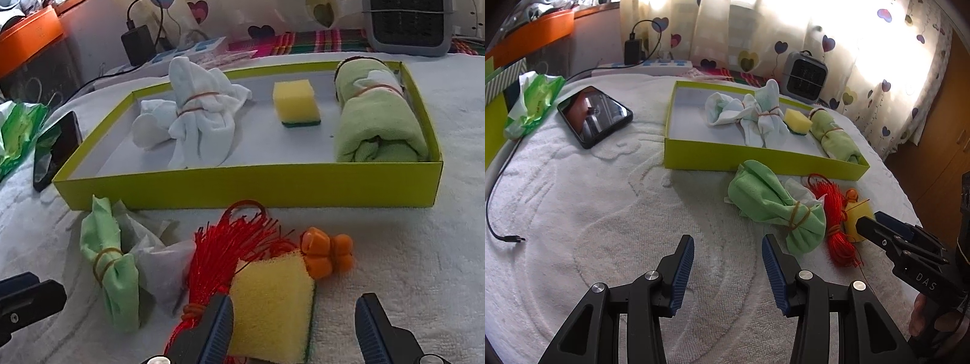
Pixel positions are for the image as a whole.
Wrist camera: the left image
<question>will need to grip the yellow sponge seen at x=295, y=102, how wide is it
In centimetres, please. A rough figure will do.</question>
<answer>3 centimetres, roughly.</answer>
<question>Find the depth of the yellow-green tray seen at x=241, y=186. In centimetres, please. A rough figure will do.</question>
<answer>18 centimetres or so.</answer>
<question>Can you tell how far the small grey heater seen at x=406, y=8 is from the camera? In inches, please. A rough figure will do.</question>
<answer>Looks like 13 inches.</answer>
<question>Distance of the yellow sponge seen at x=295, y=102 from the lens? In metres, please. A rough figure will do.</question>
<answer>I'd estimate 0.23 metres.</answer>
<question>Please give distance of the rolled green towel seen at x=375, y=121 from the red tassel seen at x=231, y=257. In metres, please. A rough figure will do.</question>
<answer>I'd say 0.10 metres.</answer>
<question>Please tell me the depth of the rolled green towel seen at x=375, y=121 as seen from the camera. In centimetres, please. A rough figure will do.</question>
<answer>Looks like 17 centimetres.</answer>
